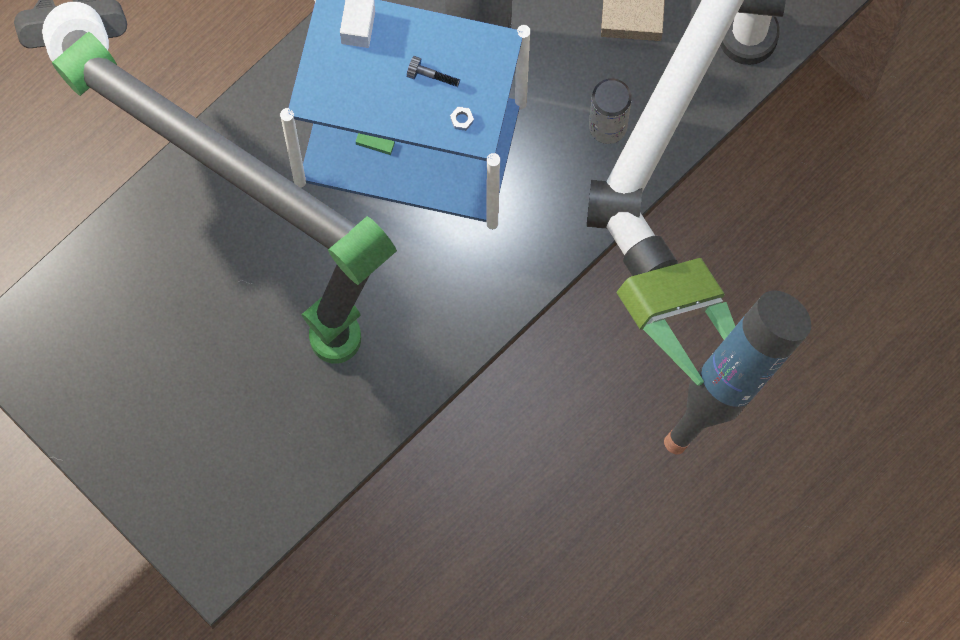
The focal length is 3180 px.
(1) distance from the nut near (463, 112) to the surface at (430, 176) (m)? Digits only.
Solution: 0.30
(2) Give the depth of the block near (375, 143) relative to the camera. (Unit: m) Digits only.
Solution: 4.33
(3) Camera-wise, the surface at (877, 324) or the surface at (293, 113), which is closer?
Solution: surface at (293, 113)
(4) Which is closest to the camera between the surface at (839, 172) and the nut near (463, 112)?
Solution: nut near (463, 112)
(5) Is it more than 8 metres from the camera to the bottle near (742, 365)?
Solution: Nope.
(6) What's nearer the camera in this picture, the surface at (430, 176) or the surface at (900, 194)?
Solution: surface at (430, 176)
